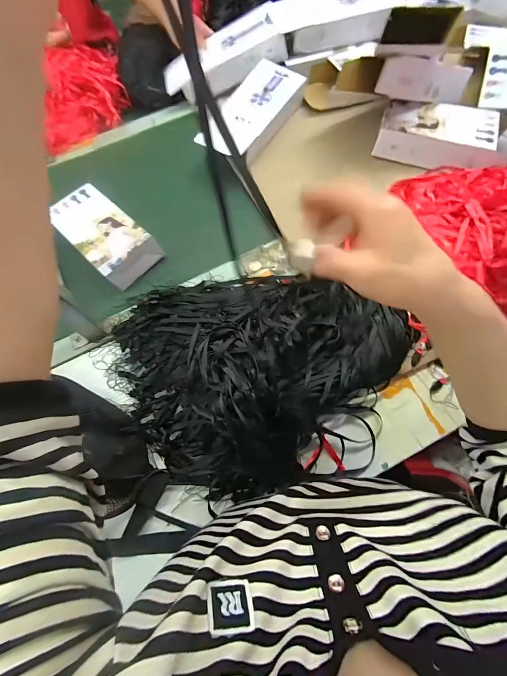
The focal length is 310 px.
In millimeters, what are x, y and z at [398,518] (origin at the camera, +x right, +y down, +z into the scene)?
(124, 153, 264)

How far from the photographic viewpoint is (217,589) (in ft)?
0.650

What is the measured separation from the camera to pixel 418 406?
435 millimetres

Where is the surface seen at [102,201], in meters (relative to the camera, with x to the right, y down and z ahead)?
(-0.263, -0.237, 0.538)

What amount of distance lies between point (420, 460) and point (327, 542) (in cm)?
63.6

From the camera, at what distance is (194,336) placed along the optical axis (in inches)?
17.37

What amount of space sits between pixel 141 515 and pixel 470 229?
1.949 ft

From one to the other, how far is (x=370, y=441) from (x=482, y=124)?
597mm

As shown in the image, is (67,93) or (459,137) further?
(67,93)

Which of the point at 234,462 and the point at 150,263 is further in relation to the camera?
the point at 150,263

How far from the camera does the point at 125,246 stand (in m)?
0.493

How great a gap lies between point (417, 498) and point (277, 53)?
80.1 cm

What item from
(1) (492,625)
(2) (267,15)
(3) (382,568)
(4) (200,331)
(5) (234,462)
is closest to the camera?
(1) (492,625)

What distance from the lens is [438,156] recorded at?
1.802 feet

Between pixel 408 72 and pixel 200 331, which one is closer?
pixel 200 331

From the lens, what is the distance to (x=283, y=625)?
195 mm

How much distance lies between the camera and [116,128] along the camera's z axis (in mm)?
684

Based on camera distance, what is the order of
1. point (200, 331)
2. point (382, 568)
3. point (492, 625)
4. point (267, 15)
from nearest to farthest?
point (492, 625) → point (382, 568) → point (200, 331) → point (267, 15)

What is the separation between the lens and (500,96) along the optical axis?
1.890 feet

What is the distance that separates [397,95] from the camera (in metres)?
0.519

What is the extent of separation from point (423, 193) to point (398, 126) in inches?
6.40

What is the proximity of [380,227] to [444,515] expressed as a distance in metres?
0.232

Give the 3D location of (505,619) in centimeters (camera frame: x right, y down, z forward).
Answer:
(14.7, 16.5, 18.1)
